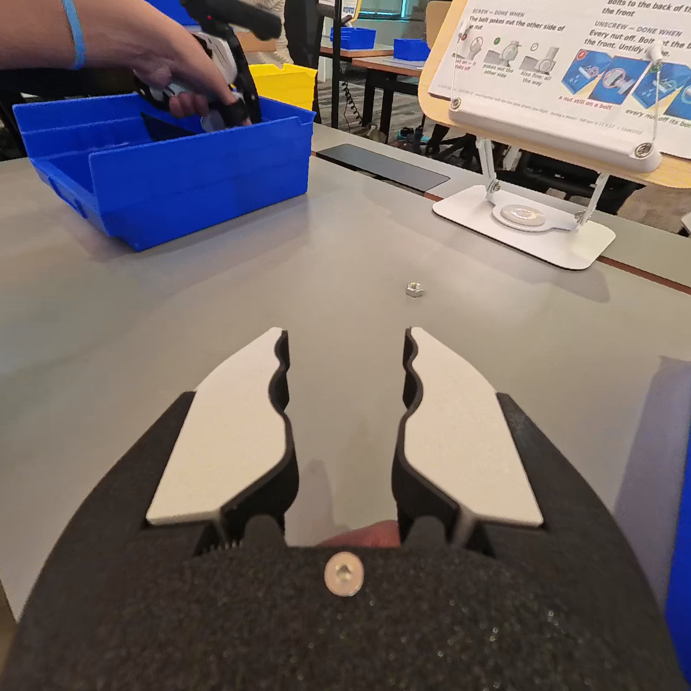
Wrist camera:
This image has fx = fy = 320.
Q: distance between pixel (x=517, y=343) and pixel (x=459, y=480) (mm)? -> 267
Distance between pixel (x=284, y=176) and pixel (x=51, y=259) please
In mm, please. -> 291
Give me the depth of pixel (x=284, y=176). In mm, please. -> 452
